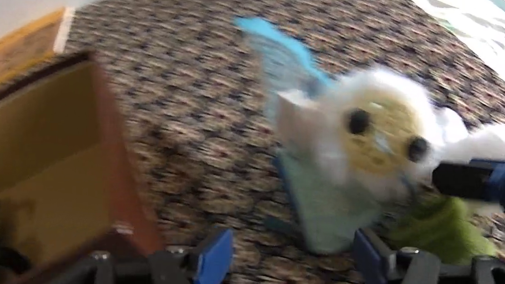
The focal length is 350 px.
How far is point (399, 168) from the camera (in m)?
0.25
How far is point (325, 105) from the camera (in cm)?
24.3
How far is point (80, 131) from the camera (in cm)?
31.5
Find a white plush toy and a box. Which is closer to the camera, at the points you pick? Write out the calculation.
White plush toy: at (374, 131), depth ≈ 24.8 cm
Box: at (44, 148), depth ≈ 30.2 cm
Comparison: 24.8 < 30.2
Closer: white plush toy
